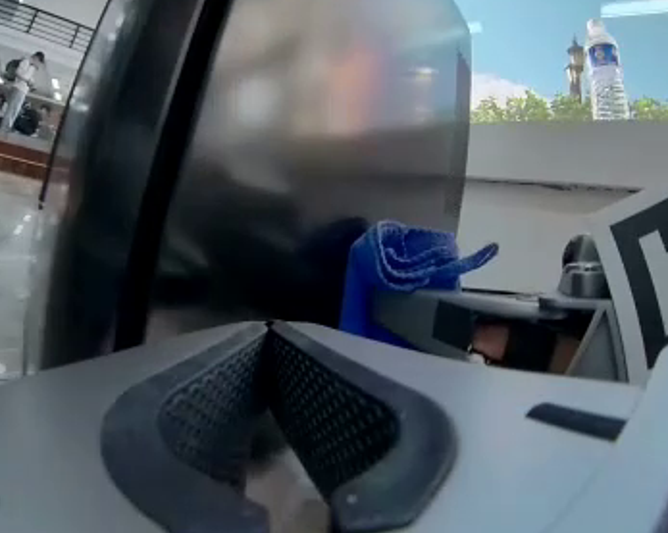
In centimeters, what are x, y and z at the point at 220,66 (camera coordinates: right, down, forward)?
(-4.4, -8.0, 9.1)

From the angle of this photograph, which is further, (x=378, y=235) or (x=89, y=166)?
(x=378, y=235)

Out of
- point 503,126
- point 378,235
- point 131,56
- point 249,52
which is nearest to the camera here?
point 131,56

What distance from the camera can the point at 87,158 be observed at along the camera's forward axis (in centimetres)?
7.1

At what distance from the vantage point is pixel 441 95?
25.8 cm

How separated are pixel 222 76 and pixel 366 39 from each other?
0.119 m

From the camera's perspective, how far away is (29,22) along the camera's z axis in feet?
9.572

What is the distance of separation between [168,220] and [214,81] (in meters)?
0.060

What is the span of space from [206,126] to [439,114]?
0.245 meters

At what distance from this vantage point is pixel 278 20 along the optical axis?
0.340 ft

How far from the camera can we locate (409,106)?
213 mm

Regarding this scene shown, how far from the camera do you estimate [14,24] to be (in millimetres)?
2641

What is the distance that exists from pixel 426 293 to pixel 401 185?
9.8 cm

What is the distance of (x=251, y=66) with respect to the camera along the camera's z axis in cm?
10.2

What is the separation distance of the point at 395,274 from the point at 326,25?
15.0 cm

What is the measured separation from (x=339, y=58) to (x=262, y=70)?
0.201 ft

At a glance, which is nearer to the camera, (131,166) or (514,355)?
(131,166)

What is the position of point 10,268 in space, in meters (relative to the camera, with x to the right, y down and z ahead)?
(-0.475, 0.044, 0.283)

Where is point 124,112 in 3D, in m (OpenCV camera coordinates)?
(-0.071, -0.050, 0.072)

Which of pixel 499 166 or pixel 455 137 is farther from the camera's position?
pixel 499 166

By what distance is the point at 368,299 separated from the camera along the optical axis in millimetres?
193

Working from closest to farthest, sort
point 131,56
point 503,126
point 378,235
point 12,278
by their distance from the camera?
point 131,56 < point 378,235 < point 12,278 < point 503,126

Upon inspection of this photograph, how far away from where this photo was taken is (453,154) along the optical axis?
30.4 centimetres
